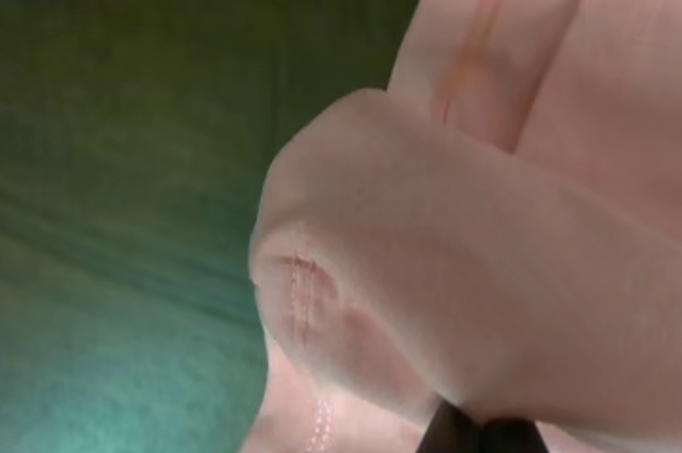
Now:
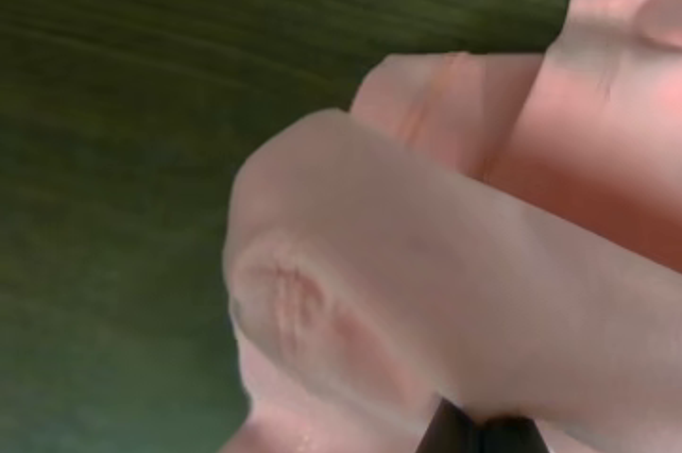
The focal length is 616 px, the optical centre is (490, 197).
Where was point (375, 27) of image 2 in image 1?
out of view
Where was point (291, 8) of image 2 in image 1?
out of view
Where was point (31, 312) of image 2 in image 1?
out of view
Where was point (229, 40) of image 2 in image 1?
out of view
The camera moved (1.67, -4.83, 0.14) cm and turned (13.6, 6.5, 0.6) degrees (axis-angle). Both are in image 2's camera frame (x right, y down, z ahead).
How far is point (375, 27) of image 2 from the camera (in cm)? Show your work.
Match in image 1: out of view, so can't triangulate
Estimated depth ≈ 18.1 cm
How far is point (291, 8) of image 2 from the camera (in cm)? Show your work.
Match in image 1: out of view, so can't triangulate
Estimated depth ≈ 18.2 cm
